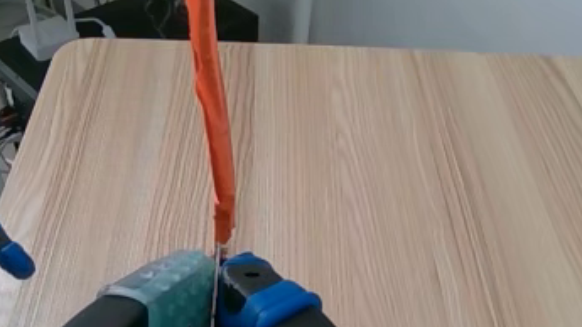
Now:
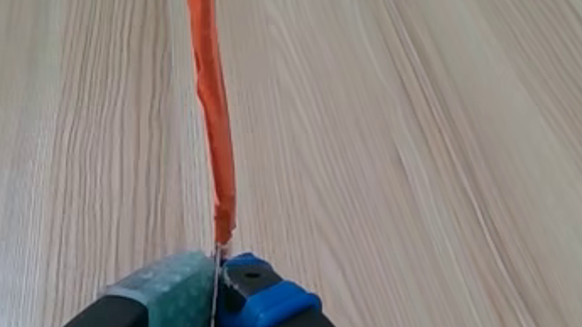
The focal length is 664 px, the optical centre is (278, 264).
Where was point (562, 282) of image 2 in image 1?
out of view
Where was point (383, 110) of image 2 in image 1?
[427, 227]
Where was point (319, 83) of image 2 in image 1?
[376, 196]
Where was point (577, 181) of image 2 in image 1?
out of view
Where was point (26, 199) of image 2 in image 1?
[123, 267]
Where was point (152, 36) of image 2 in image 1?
[239, 134]
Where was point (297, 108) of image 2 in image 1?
[355, 216]
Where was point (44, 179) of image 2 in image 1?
[139, 251]
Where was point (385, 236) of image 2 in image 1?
out of view
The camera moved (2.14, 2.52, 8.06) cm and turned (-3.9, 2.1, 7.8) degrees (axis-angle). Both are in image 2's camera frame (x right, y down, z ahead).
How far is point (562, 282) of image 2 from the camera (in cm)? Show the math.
In image 1: out of view, so can't triangulate
Depth by eye ≈ 37.1 cm
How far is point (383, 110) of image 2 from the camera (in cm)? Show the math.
In image 1: (427, 227)
Lens distortion: small
Corrected for the turn = (427, 227) rotated by (3.9, -2.1, -7.8) degrees = (393, 164)
Parallax in y = 164 - 110 = 54 px
Pixels from centre = 164 - 264 = -100 px
Depth = (focal length * move down - pixels from centre * move ahead) / parallax = (664 * 2.52 - (-100) * 8.06) / 54 = (1673.28 - (-806)) / 54 = 2479.28 / 54 = 45.9 cm
